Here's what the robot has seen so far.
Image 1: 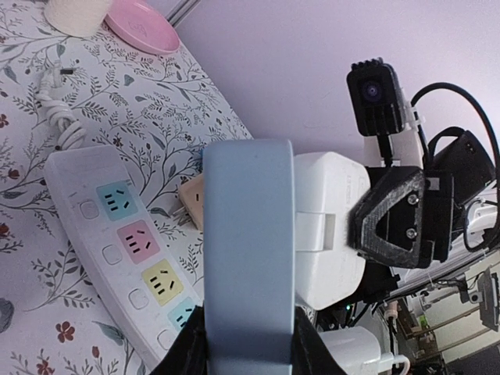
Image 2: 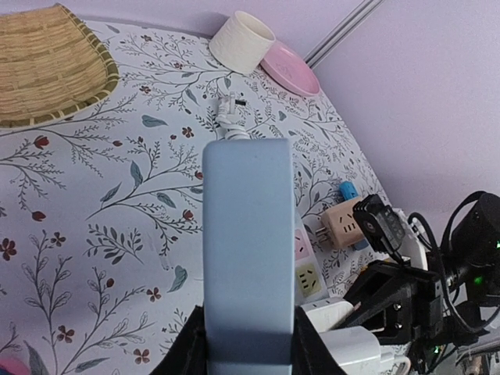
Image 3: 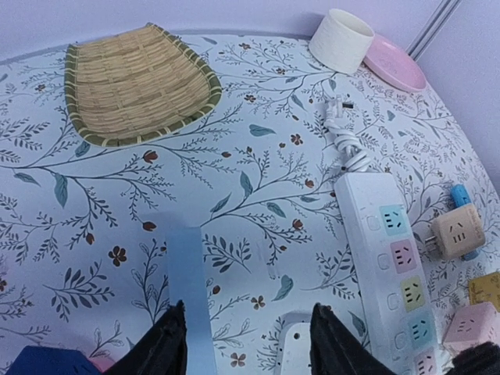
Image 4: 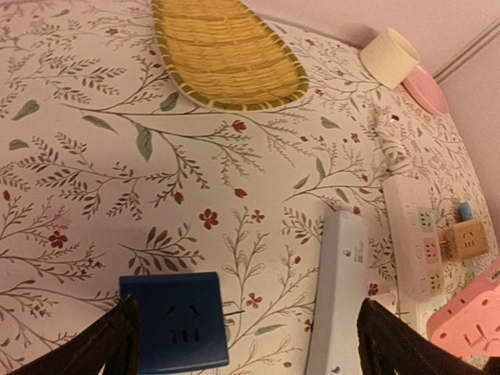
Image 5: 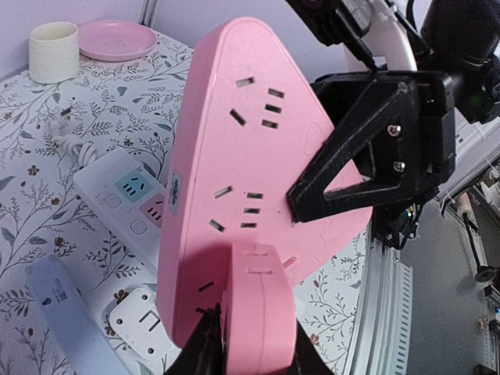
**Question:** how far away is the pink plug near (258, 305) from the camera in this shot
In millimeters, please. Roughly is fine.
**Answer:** 63 millimeters

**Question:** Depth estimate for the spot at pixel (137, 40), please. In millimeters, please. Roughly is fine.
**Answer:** 528 millimeters

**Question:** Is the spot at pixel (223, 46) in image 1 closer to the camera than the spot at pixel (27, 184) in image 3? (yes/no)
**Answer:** no

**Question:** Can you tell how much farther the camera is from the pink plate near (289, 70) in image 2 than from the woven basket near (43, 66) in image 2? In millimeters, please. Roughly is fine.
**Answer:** 384 millimeters

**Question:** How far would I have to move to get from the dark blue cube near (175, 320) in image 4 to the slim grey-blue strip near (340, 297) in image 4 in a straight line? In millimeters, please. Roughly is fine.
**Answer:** 147 millimeters

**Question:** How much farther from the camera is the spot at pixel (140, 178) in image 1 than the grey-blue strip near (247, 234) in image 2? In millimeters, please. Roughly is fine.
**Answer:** 222 millimeters

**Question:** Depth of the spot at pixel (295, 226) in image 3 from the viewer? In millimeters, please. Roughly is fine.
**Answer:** 263 millimeters

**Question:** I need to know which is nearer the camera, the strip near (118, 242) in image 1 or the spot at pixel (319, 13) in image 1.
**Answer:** the strip near (118, 242) in image 1

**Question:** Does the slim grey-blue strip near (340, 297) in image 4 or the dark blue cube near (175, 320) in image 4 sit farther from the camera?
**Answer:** the slim grey-blue strip

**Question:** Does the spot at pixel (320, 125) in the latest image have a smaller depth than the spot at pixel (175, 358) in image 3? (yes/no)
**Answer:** no

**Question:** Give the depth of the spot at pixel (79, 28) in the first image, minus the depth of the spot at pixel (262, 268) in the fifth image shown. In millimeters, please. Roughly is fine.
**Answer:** 210 millimeters

